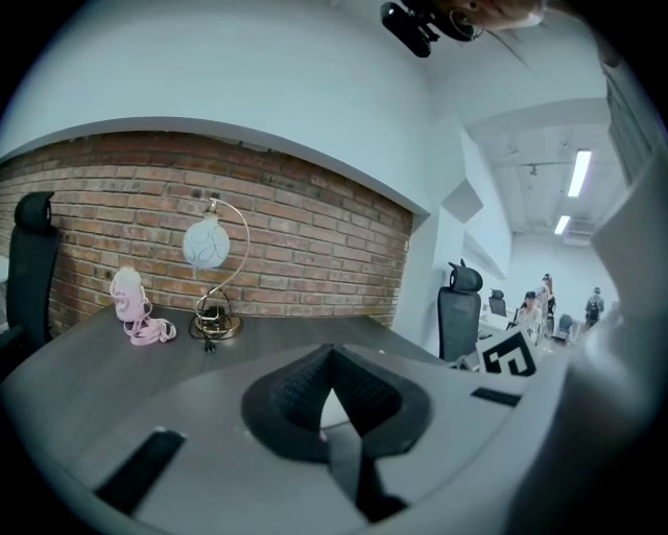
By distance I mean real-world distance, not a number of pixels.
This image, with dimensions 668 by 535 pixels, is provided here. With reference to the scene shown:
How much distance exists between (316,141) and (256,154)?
0.25 meters

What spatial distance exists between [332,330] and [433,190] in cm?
97.3

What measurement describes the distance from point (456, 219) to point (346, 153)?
2.868 ft

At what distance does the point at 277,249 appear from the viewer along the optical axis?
0.61 m

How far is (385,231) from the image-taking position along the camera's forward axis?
856 millimetres

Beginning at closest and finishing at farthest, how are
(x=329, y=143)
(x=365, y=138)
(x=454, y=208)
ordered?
1. (x=329, y=143)
2. (x=365, y=138)
3. (x=454, y=208)

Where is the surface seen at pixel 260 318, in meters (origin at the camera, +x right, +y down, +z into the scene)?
(-0.295, 0.209, 0.593)

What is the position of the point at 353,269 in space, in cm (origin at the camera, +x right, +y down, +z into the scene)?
(10.2, 1.1, 78.6)

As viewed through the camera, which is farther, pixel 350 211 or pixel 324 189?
pixel 350 211

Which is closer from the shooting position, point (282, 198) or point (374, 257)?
point (282, 198)

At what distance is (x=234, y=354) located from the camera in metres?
0.35

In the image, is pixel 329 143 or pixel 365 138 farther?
pixel 365 138

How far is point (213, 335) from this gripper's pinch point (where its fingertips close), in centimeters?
47.0

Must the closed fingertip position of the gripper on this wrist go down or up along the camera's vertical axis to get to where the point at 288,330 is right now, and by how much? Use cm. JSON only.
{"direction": "down", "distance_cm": 18.3}

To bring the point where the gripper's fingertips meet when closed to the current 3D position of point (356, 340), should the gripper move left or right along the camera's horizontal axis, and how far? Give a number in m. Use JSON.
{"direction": "right", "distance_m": 0.081}

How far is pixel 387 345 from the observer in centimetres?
55.9

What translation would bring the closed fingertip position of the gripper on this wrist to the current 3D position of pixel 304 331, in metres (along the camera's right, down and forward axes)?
(-0.116, 0.191, 0.453)

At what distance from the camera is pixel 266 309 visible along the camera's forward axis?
24.24 inches

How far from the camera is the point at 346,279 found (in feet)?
2.54

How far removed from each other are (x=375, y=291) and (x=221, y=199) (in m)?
0.85

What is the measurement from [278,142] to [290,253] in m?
0.42

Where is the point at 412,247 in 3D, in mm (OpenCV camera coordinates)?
(505, -125, 932)

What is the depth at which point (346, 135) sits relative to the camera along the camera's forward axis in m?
0.53

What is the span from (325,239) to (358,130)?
51.2 centimetres

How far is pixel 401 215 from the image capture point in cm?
90.3

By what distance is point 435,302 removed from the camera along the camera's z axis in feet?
2.77

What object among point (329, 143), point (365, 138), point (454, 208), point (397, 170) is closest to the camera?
point (329, 143)
